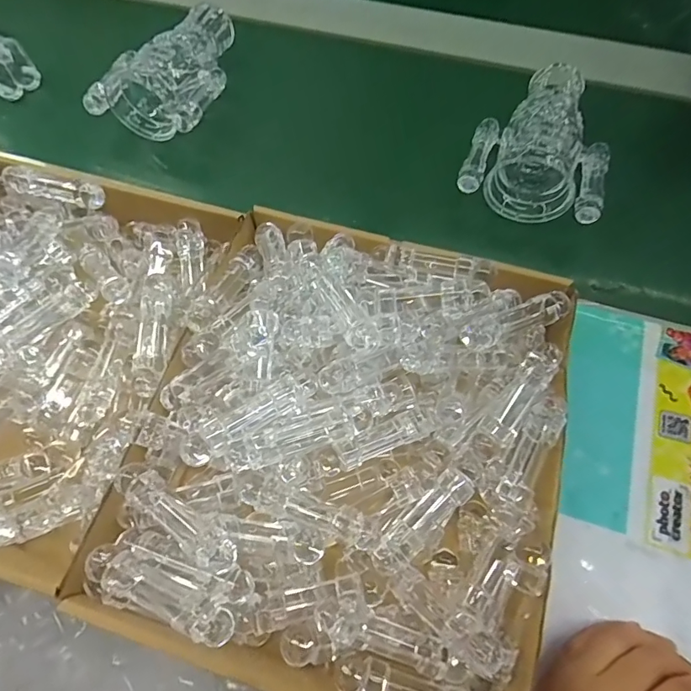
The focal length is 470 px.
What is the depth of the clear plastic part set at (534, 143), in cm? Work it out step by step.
Edge pixels: (542, 68), (541, 223)
Actual size ≈ 15.3 cm
Size in the image = √((542 − 541)² + (223 − 68)²) = 155 px
Depth = focal length × actual size / size in the image = 470 × 15.3 / 155 = 46.4 cm
